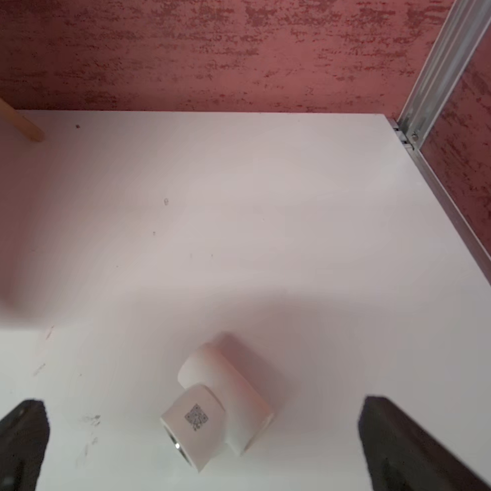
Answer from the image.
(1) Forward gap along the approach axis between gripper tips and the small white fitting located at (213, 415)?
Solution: The small white fitting located at (213, 415) is 7.3 centimeters ahead.
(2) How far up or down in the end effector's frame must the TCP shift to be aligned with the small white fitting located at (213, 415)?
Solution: The up/down move of the end effector in its own frame that lines it up with the small white fitting located at (213, 415) is 10.0 centimeters down.
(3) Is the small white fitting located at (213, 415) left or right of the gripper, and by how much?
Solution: Roughly 0.8 centimeters right for the small white fitting located at (213, 415).
